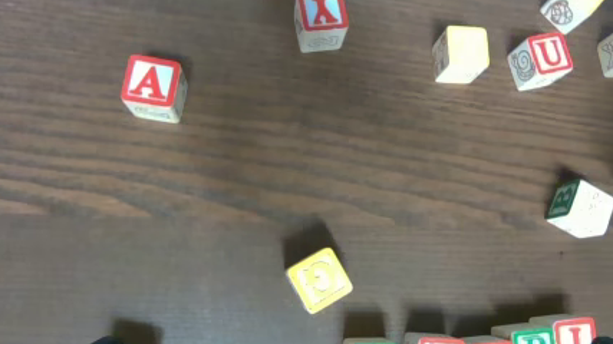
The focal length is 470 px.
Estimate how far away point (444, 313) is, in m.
0.322
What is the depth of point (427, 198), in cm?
33.2
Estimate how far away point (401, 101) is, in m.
0.340
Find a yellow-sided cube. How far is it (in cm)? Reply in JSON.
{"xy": [317, 277], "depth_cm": 27.9}
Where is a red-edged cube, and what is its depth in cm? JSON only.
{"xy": [155, 86], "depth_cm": 27.7}
